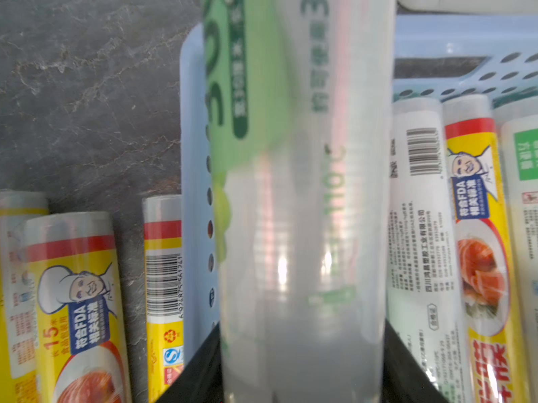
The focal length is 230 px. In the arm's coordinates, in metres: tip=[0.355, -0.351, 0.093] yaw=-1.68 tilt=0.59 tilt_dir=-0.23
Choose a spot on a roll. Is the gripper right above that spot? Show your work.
Roll: at (69, 244)
Spot straight below the gripper: (291, 278)
Gap right in the picture ≈ -0.135 m
Gap up in the picture ≈ 0.027 m
Picture right, in the arm's axes = (cos(yaw), sin(yaw)) = (cos(-1.68), sin(-1.68)) = (-0.109, -0.994)
Picture up, in the arm's axes = (-sin(yaw), cos(yaw)) = (0.994, -0.109)
Move = gap right × picture right + gap up × picture up = -0.135 × (-0.109, -0.994) + 0.027 × (0.994, -0.109) = (0.042, 0.131) m
Goal = tip + move = (0.355, -0.351) + (0.042, 0.131) = (0.397, -0.220) m
Length of the move = √(0.042² + 0.131²) = 0.138 m
Lined up (within 0.02 m)? 0.138 ≥ 0.02, so no
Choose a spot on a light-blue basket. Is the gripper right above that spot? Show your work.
Light-blue basket: at (511, 57)
Spot straight below the gripper: (291, 278)
Gap right in the picture ≈ 0.112 m
Gap up in the picture ≈ 0.121 m
Picture right, in the arm's axes = (cos(yaw), sin(yaw)) = (cos(-1.68), sin(-1.68)) = (-0.109, -0.994)
Picture up, in the arm's axes = (-sin(yaw), cos(yaw)) = (0.994, -0.109)
Move = gap right × picture right + gap up × picture up = 0.112 × (-0.109, -0.994) + 0.121 × (0.994, -0.109) = (0.108, -0.125) m
Goal = tip + move = (0.355, -0.351) + (0.108, -0.125) = (0.463, -0.476) m
Length of the move = √(0.108² + (-0.125)²) = 0.165 m
Lined up (within 0.02 m)? 0.165 ≥ 0.02, so no
